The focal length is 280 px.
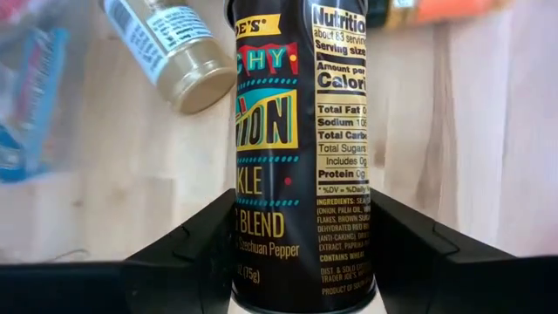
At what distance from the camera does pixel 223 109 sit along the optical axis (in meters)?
0.25

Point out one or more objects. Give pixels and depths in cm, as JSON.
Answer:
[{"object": "dark spice jar", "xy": [301, 131], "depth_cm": 7.7}]

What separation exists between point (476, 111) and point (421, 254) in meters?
0.21

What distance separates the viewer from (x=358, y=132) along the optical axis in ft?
0.27

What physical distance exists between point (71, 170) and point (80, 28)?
5.15 inches

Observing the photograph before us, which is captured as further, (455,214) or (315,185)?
(455,214)

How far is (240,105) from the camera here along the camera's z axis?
8.6 cm

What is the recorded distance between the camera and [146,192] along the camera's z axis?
9.99 inches

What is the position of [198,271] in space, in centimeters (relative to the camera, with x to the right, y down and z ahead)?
(-1.7, 2.5, 6.1)

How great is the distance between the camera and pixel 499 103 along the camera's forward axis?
223 mm

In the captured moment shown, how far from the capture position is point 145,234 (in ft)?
0.83

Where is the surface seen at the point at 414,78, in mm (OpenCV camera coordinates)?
(113, -64, 230)

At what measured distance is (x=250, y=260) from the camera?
0.08m

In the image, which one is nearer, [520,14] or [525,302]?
[525,302]

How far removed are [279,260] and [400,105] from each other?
19.8 centimetres

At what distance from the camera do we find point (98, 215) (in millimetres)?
259

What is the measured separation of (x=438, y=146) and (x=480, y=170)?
38mm

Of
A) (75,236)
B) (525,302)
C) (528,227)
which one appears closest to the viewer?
(525,302)
